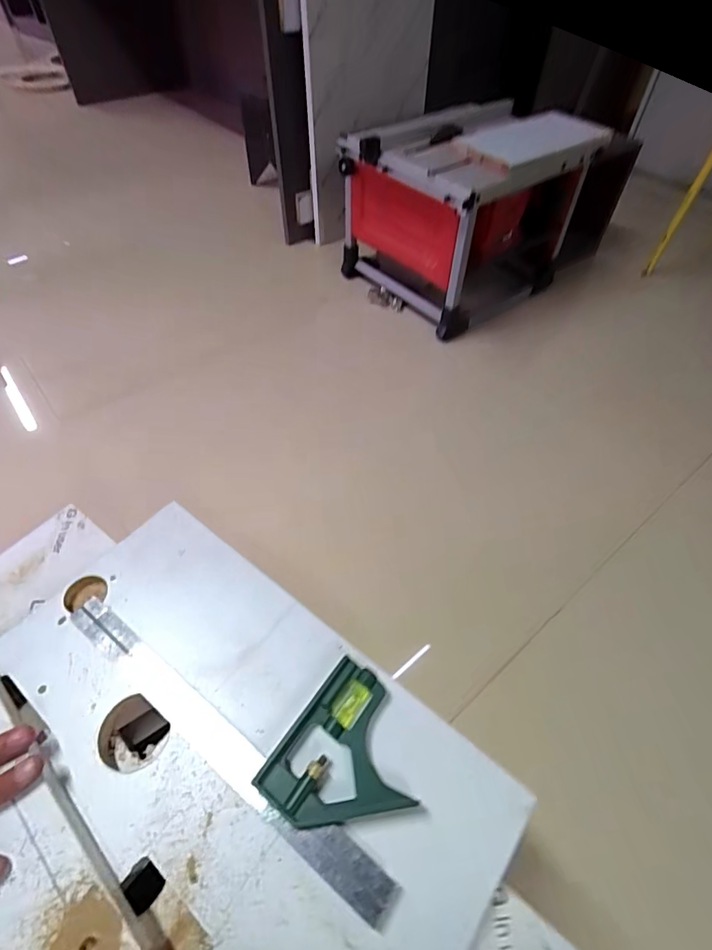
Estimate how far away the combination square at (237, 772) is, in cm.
34.7
